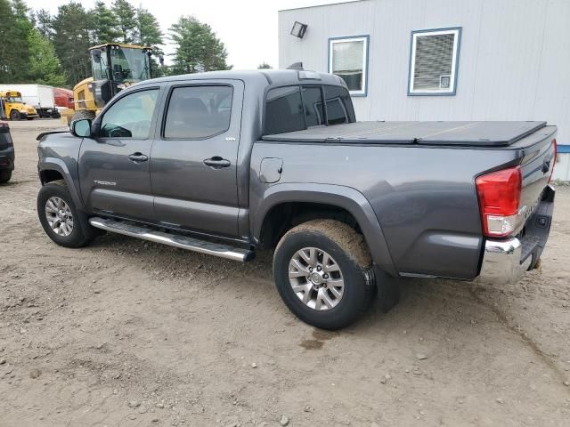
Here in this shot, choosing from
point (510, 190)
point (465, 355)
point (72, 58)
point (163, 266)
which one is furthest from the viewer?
point (72, 58)

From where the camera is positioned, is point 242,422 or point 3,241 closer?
point 242,422

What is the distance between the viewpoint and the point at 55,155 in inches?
200

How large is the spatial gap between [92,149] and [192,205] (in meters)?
1.55

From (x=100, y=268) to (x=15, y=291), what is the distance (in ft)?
2.65

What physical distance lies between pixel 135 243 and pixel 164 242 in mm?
1514

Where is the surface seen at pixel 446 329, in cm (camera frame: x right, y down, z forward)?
(123, 88, 343)

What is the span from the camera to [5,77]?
5534 cm

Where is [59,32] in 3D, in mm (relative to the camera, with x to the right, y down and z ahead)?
(-36304, -29144, 72438)

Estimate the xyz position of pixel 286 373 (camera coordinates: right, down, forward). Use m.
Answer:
(0.01, 1.04, 2.94)

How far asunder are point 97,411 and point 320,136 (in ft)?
7.45

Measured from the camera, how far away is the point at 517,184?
2.51 m

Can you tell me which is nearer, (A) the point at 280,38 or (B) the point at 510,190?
(B) the point at 510,190

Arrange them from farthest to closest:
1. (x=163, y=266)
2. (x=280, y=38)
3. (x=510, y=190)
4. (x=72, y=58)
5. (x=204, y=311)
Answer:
(x=72, y=58)
(x=280, y=38)
(x=163, y=266)
(x=204, y=311)
(x=510, y=190)

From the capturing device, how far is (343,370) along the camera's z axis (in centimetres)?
295

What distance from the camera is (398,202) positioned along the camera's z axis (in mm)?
2807

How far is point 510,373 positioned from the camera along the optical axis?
2.87 metres

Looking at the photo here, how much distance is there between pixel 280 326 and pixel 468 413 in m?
1.49

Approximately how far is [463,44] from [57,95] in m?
40.1

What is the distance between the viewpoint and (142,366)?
3.02m

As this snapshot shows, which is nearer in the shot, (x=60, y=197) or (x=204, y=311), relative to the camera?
(x=204, y=311)

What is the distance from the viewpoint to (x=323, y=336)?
3.36m

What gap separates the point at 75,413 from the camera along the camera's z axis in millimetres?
2586
